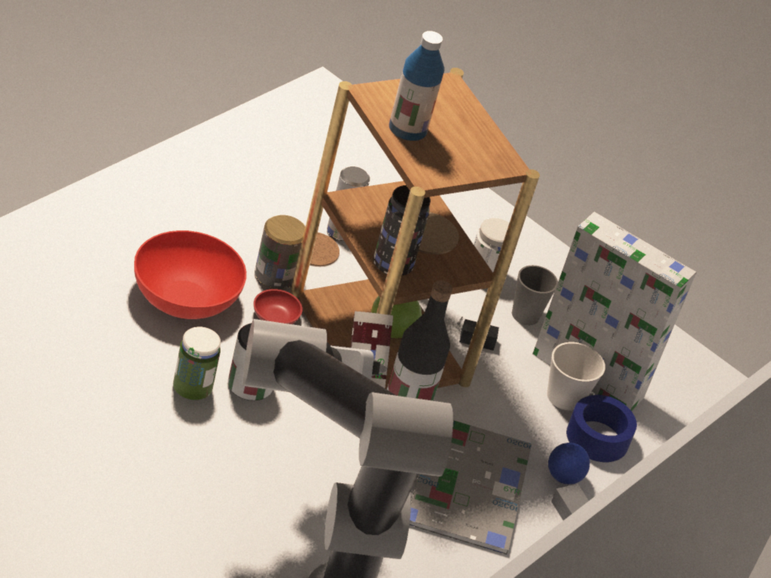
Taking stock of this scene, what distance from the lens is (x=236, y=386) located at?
314.0 cm

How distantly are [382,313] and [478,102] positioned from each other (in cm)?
36.5

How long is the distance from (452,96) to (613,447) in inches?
24.55

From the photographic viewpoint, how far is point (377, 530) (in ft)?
8.845

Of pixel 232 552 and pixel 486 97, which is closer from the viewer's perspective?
pixel 232 552

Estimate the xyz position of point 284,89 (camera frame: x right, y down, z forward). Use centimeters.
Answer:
(-19.2, -38.1, 377.9)

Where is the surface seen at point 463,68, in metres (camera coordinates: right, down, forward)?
(0.203, -0.574, 5.151)

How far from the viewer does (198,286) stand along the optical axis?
3.319 m

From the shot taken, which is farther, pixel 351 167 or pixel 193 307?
pixel 351 167

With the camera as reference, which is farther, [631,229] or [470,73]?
[470,73]

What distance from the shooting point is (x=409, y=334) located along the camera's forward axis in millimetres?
3044

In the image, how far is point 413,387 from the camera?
3.078 meters

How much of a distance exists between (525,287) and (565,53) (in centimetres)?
205.5

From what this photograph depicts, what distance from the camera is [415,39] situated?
5205mm

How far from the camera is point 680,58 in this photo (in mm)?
5399

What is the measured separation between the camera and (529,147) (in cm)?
495.8

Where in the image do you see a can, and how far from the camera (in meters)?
(279,251), 3.299 meters

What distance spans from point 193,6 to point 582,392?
7.292 ft
